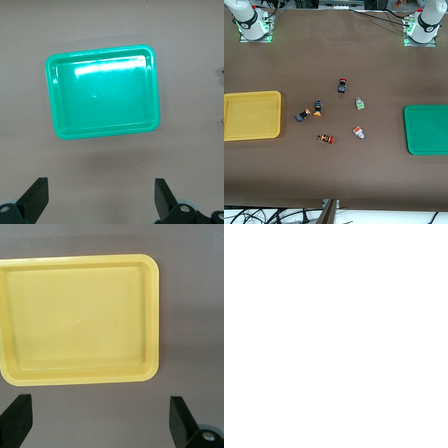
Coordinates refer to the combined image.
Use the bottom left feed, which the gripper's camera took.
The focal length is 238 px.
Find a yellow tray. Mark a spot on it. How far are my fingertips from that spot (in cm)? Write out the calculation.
Where the fingertips would meet: at (103, 401), depth ≈ 16.4 cm
Yellow tray: at (75, 377), depth ≈ 51.4 cm
Forward = object depth − fingertip depth = 51.4 − 16.4 = 35.0 cm
Right of the fingertips ≈ -8.3 cm
Down from the fingertips ≈ 7.6 cm
Total distance = √(forward² + right² + down²) = √(35.0² + (-8.3)² + 7.6²) = 36.8 cm
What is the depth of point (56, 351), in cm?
52.0
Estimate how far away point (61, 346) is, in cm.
51.8
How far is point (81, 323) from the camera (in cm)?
50.7
